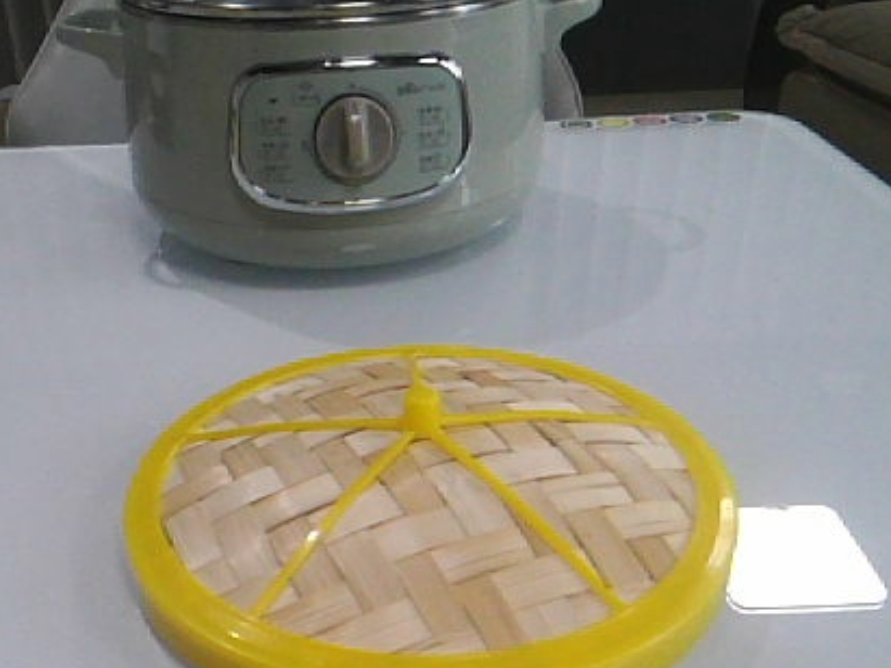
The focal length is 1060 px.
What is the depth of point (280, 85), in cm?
52.3
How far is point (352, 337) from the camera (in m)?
0.543
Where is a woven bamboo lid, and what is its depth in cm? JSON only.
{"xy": [508, 523], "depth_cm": 34.9}
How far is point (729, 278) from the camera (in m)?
0.584
